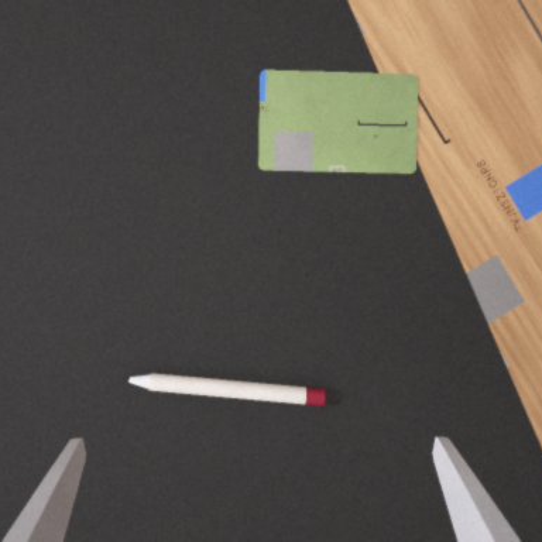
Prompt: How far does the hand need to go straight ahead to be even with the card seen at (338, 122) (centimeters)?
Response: ~21.2 centimeters

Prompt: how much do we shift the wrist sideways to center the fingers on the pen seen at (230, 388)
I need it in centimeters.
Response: left by 1.3 centimeters

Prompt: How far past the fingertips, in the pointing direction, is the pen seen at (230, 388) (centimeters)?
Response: ~13.9 centimeters

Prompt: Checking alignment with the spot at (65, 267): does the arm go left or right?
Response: left

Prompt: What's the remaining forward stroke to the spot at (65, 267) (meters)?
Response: ~0.172 meters

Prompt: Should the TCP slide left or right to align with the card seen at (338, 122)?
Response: right

